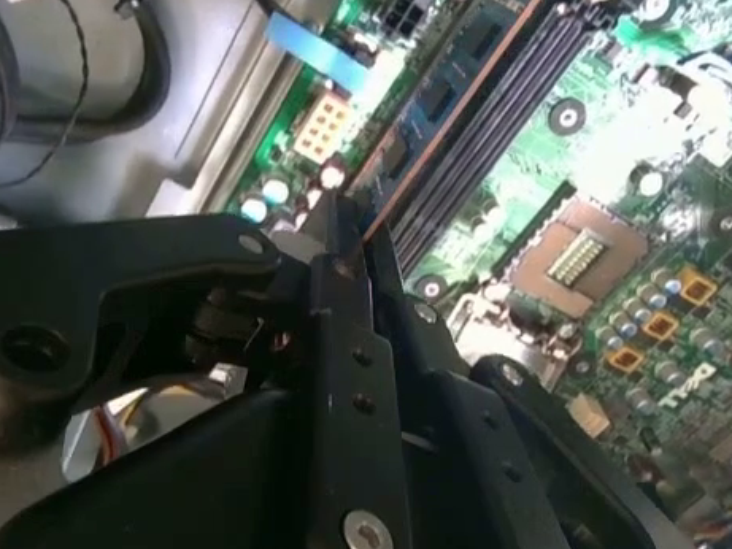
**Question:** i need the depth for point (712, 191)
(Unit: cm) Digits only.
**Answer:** 22.1

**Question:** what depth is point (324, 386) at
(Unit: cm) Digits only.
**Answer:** 8.2

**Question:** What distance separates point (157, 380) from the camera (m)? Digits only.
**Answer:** 0.101

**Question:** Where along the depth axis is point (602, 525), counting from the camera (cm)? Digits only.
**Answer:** 9.4

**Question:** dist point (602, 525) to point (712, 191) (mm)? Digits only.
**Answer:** 165

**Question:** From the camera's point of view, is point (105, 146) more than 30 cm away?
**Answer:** no

